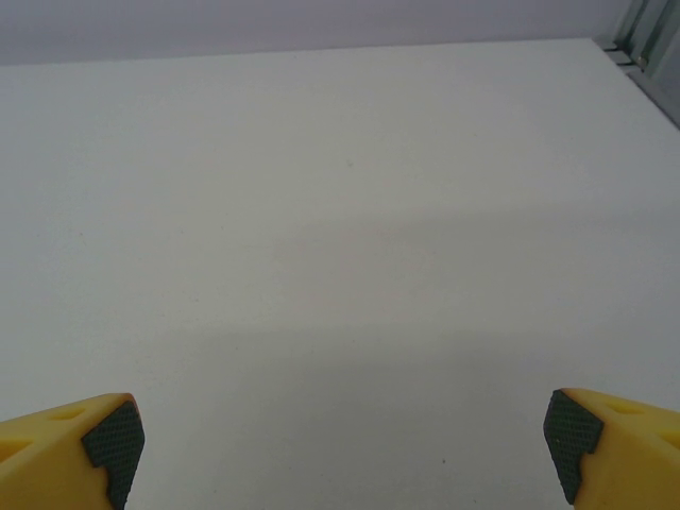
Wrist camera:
Which is closest to the camera between point (5, 100) and point (150, 194)? Reply in plain English. Answer: Point (150, 194) is nearer.
In this image, is point (420, 435) over 9 centimetres away from the camera? Write 1 for yes and 0 for no. Answer: 1
For this photo, is point (340, 434) or point (10, 152) closer to the camera? Reply in plain English. Answer: Going with point (340, 434).
In this picture, how far from the camera is point (556, 403), in centimeters? Roughly is fine. Reply in plain English. Answer: The depth is 9 centimetres.
please estimate depth for point (374, 139)
[centimeters] Roughly is fine. Reply in plain English. Answer: Somewhere near 29 centimetres.
